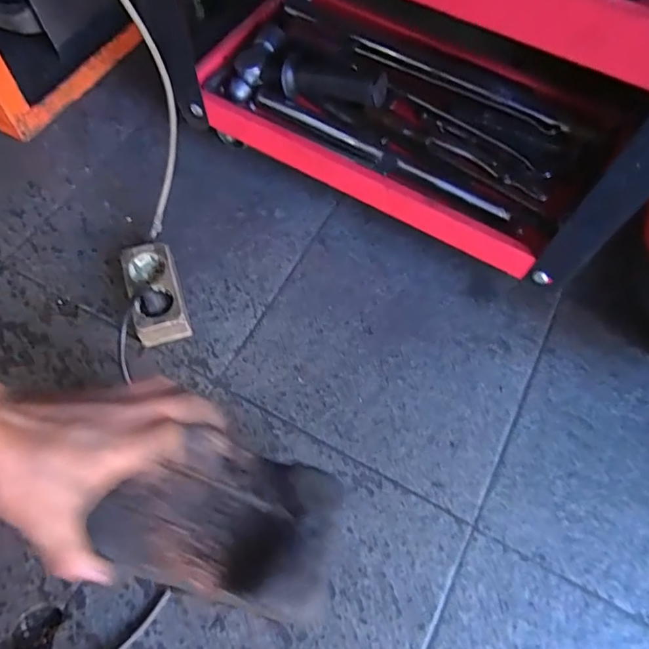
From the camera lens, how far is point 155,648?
427 millimetres

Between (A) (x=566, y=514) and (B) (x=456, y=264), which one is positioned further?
(B) (x=456, y=264)

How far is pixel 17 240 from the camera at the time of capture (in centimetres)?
58.6

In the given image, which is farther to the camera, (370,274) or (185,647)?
(370,274)

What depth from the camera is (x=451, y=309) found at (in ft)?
1.903

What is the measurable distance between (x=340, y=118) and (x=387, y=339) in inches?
10.55

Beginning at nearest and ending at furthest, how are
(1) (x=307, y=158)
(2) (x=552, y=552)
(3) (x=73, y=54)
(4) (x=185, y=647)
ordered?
1. (4) (x=185, y=647)
2. (2) (x=552, y=552)
3. (1) (x=307, y=158)
4. (3) (x=73, y=54)

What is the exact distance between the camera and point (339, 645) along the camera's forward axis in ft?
1.429

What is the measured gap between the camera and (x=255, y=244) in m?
0.610

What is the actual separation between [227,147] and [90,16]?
276 millimetres

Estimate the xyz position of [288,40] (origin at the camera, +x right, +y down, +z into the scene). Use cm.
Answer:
(-4.6, -35.7, 62.2)

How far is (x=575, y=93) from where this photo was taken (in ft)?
1.991

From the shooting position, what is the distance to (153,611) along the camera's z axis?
1.437 ft

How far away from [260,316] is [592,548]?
1.344 feet

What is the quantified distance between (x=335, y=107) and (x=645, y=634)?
0.623 meters

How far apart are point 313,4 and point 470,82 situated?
0.246 m

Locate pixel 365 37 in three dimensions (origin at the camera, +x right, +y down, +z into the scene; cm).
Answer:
(5.4, -37.5, 64.6)

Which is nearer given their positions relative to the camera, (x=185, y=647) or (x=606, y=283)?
(x=185, y=647)

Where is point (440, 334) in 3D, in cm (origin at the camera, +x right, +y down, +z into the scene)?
(13.3, 1.2, 56.6)

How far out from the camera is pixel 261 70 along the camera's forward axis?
0.597 m

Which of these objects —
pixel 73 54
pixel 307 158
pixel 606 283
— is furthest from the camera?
pixel 73 54

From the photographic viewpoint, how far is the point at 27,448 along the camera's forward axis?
299mm

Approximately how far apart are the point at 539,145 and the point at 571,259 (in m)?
0.183
